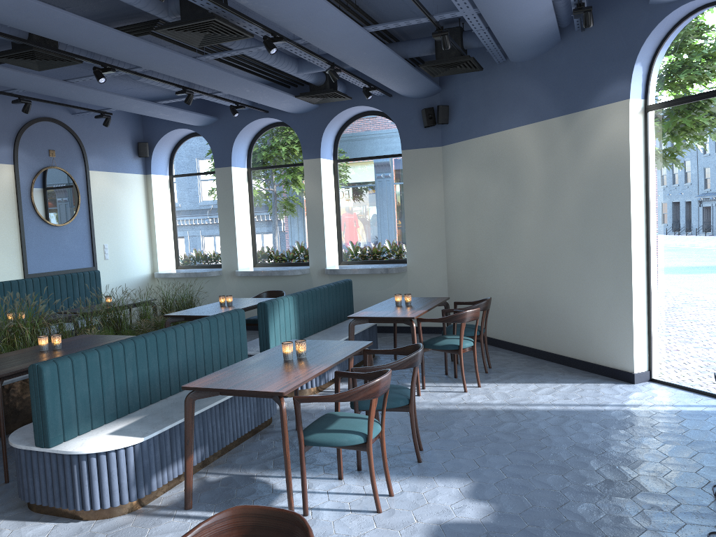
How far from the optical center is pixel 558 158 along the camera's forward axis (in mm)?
6641

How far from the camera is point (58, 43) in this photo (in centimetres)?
633

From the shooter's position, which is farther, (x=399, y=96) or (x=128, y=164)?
(x=128, y=164)

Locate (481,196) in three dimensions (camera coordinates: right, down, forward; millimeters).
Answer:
(1588, -931, 7978)

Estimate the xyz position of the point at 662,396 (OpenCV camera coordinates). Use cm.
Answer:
(270, 113, 550)

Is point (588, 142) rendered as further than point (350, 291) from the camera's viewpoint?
No

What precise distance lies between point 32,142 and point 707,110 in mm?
8160

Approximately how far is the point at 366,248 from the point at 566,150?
402 cm

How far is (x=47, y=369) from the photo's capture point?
11.9 feet

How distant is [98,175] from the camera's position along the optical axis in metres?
9.67

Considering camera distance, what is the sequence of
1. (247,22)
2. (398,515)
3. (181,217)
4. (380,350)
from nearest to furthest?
(398,515)
(380,350)
(247,22)
(181,217)

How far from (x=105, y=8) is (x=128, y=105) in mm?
2339

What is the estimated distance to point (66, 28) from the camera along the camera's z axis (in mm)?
5123

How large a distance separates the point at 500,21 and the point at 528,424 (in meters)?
3.51

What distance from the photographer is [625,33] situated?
18.7ft

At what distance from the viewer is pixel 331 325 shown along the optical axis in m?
7.39

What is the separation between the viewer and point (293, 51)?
6461 mm

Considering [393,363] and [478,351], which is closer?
[393,363]

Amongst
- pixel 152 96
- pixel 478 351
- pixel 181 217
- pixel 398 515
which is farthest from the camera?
pixel 181 217

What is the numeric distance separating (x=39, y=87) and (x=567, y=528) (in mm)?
6942

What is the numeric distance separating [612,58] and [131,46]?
14.8ft

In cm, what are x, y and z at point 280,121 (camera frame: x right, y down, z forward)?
(-127, -240, 1010)

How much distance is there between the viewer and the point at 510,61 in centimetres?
725
